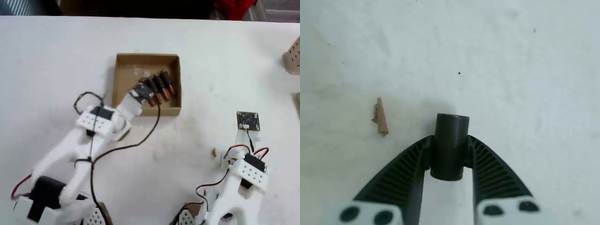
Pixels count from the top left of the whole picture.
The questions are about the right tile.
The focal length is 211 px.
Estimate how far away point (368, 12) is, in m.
0.115
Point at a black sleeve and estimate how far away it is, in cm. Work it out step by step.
Pixel: (450, 136)
Opposite edges: (445, 180), (454, 114)
Apparent span = √((454 - 445)² + (180 - 114)²) = 67 px
Real span ≈ 3.6 cm
Depth = focal length × real span / apparent span = 211 × 3.6 / 67 = 11.3 cm
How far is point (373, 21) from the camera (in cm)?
11.5
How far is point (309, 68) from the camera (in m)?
0.115
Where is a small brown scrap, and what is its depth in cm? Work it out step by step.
Pixel: (380, 117)
Opposite edges: (375, 104), (382, 136)
Apparent span = √((382 - 375)² + (136 - 104)²) = 33 px
Real span ≈ 1.9 cm
Depth = focal length × real span / apparent span = 211 × 1.9 / 33 = 12.1 cm
